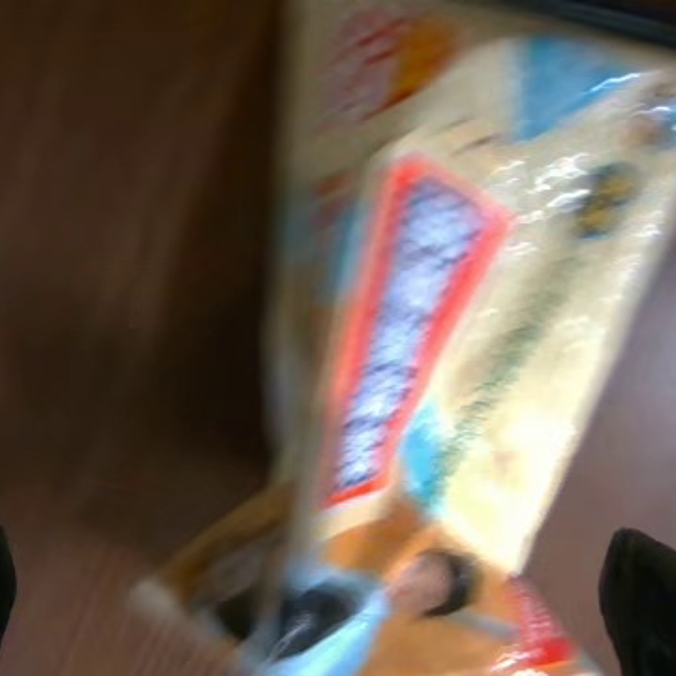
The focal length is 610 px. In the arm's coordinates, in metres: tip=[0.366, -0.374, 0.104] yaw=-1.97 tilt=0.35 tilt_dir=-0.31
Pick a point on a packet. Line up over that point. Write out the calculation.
Packet: pixel (367, 545)
Spot straight below the gripper: (311, 457)
Gap right in the picture ≈ 0.015 m
Gap up in the picture ≈ -0.025 m
Picture right, in the arm's axes = (cos(yaw), sin(yaw)) = (cos(-1.97), sin(-1.97)) = (-0.389, -0.921)
Picture up, in the arm's axes = (-sin(yaw), cos(yaw)) = (0.921, -0.389)
Move = gap right * picture right + gap up * picture up = 0.015 * (-0.389, -0.921) + (-0.025) * (0.921, -0.389) = (-0.029, -0.004) m
New position = tip + move = (0.366, -0.374) + (-0.029, -0.004) = (0.337, -0.378) m
Length of the move = sqrt((-0.029)^2 + (-0.004)^2) = 0.029 m
Lined up before the move (within 0.02 m)? 0.029 >= 0.02, so no
